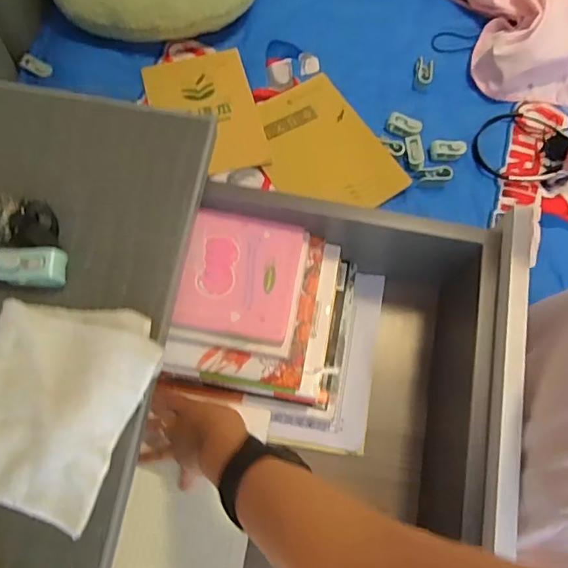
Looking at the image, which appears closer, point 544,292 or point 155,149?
point 155,149

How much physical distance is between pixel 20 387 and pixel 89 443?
0.07 metres

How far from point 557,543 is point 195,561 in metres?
0.33

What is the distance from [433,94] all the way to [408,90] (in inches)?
1.63

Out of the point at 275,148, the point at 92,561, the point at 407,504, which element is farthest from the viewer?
the point at 275,148

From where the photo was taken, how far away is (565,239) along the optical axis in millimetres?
802

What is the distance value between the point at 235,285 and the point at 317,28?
628 millimetres

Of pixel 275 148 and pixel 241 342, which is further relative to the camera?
pixel 275 148

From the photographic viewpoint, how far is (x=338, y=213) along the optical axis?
0.51 meters

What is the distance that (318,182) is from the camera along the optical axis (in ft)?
2.67

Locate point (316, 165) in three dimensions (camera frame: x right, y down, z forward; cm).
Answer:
(5.0, -18.3, 82.7)

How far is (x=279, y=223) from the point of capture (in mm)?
540

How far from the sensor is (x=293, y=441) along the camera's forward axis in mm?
542

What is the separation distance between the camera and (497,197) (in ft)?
2.71

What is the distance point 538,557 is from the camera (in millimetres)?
373

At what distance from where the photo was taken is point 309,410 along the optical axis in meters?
0.53

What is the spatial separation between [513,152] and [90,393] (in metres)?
0.77

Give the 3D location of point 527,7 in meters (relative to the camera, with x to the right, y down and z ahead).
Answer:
(0.398, -0.449, 0.896)

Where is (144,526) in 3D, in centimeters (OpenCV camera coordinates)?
(-14.1, 24.5, 48.6)

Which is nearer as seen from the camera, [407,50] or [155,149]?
[155,149]

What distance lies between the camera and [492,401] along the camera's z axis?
19.02 inches

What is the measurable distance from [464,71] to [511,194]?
0.24 m

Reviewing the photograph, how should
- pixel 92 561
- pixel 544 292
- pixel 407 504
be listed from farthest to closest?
pixel 544 292 > pixel 407 504 > pixel 92 561
